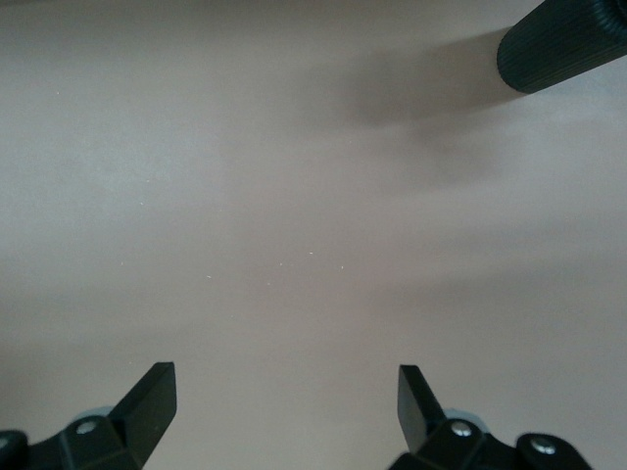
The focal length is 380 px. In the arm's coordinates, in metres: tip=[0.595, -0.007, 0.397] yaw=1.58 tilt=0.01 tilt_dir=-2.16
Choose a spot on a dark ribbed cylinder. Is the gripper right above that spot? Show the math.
Dark ribbed cylinder: pixel (563, 44)
Where the gripper would land: (308, 247)
Gap right in the picture: about 0.268 m
Gap up in the picture: about 0.230 m
Picture right, in the arm's axes = (cos(yaw), sin(yaw)) = (cos(1.58), sin(1.58)) = (-0.009, 1.000)
Picture up, in the arm's axes = (-sin(yaw), cos(yaw)) = (-1.000, -0.009)
Move = gap right * picture right + gap up * picture up = 0.268 * (-0.009, 1.000) + 0.230 * (-1.000, -0.009) = (-0.232, 0.266) m
Goal = tip + move = (0.595, -0.007) + (-0.232, 0.266) = (0.363, 0.259) m
Distance to move = sqrt((-0.232)^2 + 0.266^2) = 0.353 m
Lined up (within 0.02 m)? 0.353 >= 0.02, so no
